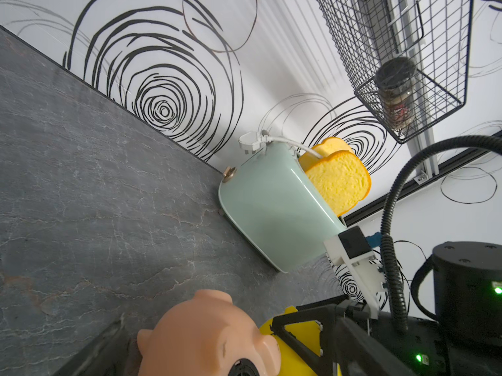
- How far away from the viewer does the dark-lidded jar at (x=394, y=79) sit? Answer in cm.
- roughly 27.8 centimetres
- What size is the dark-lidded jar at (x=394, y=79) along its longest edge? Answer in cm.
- roughly 10.2 centimetres
